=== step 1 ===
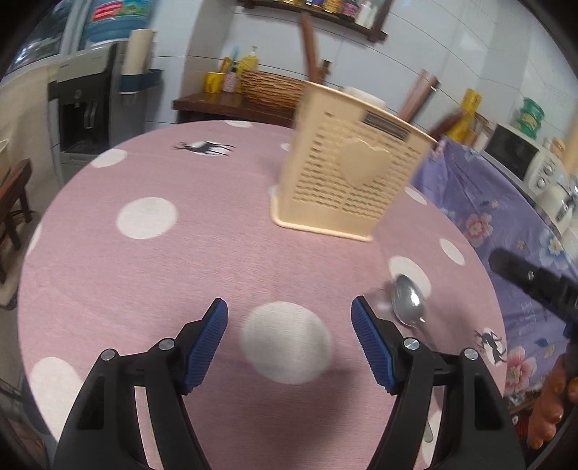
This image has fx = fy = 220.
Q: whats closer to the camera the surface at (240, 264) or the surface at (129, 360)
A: The surface at (129, 360).
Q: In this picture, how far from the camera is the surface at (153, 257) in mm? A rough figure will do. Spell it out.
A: One hundred sixty-nine millimetres.
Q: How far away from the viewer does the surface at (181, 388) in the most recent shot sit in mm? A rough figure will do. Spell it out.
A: Fifty-eight millimetres.
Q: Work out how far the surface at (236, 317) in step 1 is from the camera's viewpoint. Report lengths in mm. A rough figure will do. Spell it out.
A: One hundred fifty-seven millimetres.
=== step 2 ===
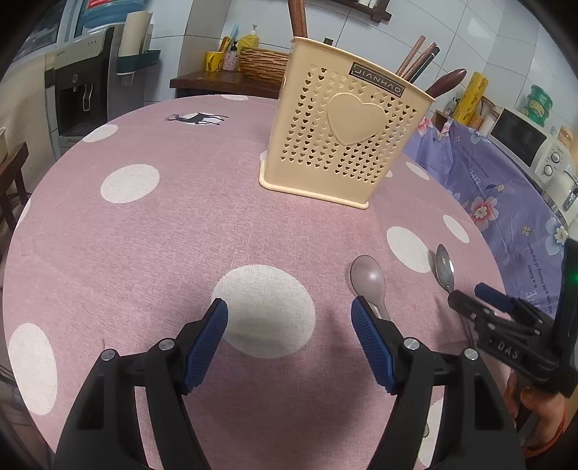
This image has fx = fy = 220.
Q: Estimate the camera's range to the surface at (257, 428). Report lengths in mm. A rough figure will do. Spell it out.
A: Eighty-nine millimetres.
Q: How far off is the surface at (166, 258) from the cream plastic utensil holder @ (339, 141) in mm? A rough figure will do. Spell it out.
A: One hundred seventy-seven millimetres.
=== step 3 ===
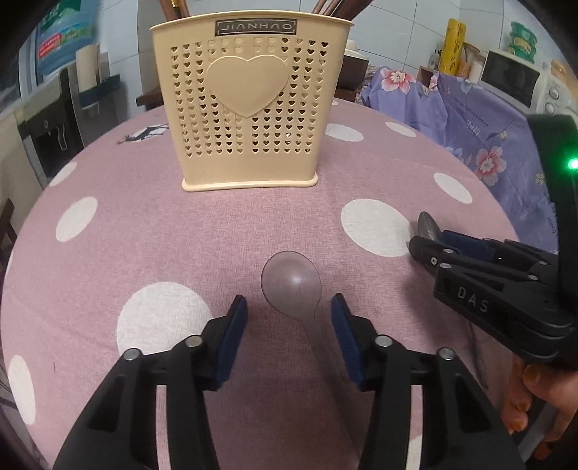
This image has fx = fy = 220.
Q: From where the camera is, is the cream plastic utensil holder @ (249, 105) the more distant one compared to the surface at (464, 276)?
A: Yes.
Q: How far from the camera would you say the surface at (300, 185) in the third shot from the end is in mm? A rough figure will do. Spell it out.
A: Two hundred fourteen millimetres.
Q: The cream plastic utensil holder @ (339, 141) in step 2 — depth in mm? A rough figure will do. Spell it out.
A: One hundred eighty-seven millimetres.
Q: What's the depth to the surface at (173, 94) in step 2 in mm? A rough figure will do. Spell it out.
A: Six hundred fifty-one millimetres.
